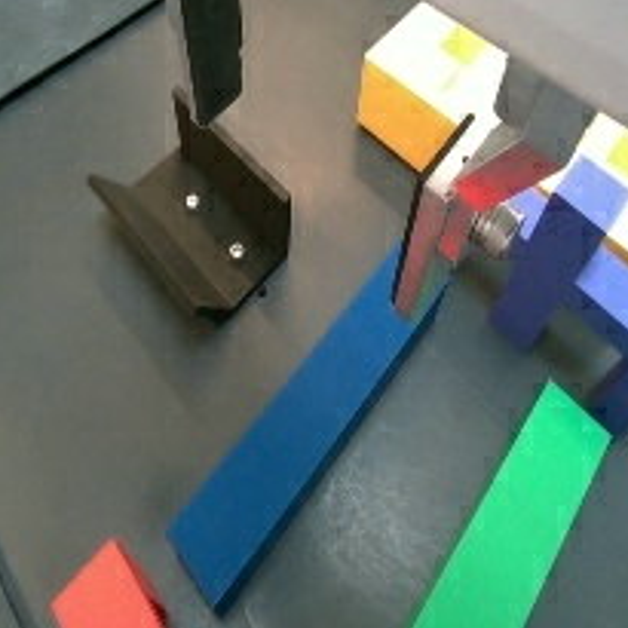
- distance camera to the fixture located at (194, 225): 13.9 in
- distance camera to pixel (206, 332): 12.7 in
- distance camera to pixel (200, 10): 5.5 in
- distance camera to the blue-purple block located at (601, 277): 10.9 in
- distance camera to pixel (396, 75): 14.2 in
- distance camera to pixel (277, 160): 15.4 in
